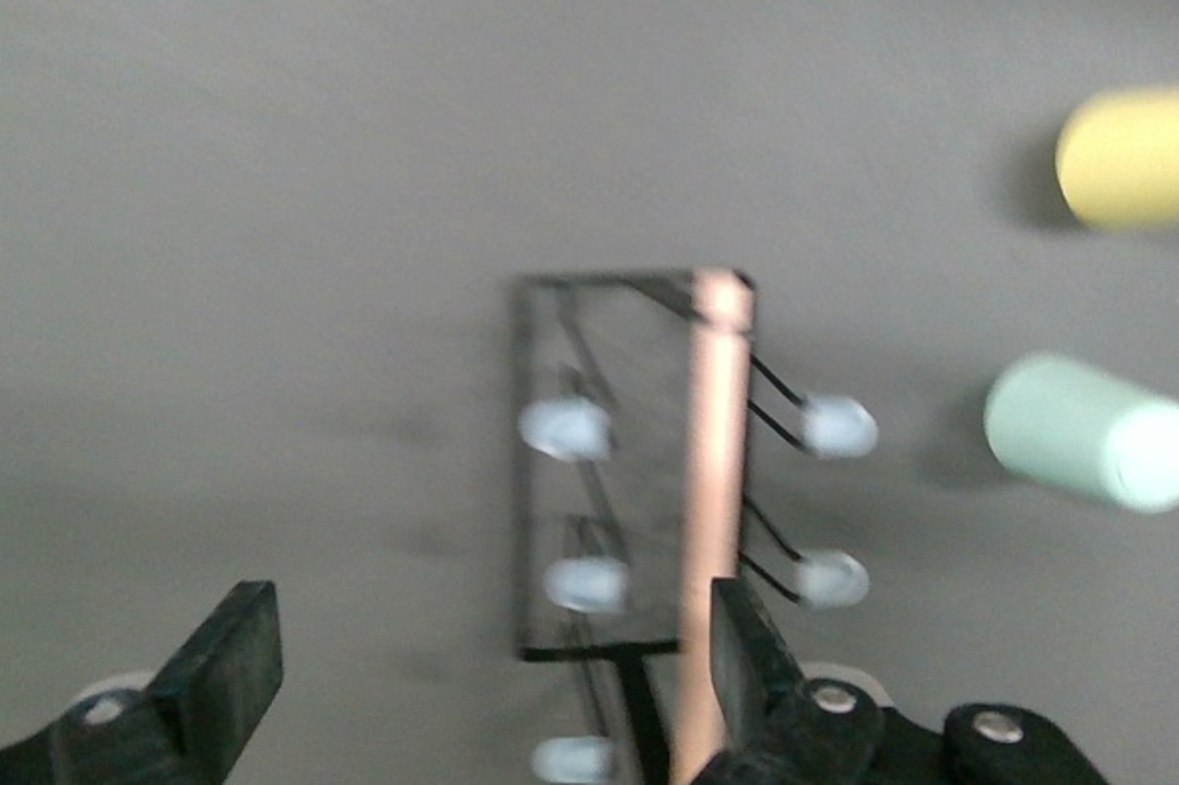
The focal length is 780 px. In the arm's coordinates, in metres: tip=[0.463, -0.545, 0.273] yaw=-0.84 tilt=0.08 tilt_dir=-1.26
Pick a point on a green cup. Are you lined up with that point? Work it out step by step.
Green cup: at (1070, 426)
Spot straight below the gripper: (493, 390)
Gap right in the image ~ 0.305 m
Gap up in the image ~ -0.017 m
Image right, in the arm's axes = (cos(yaw), sin(yaw)) = (cos(-0.84), sin(-0.84)) = (0.667, -0.745)
Image up, in the arm's axes = (-sin(yaw), cos(yaw)) = (0.745, 0.667)
Move = gap right * image right + gap up * image up = 0.305 * (0.667, -0.745) + (-0.017) * (0.745, 0.667) = (0.191, -0.239) m
Target = tip + move = (0.463, -0.545) + (0.191, -0.239) = (0.654, -0.784) m
Length of the move = sqrt(0.191**2 + (-0.239)**2) = 0.306 m
Lined up (within 0.02 m)? 0.306 >= 0.02, so no
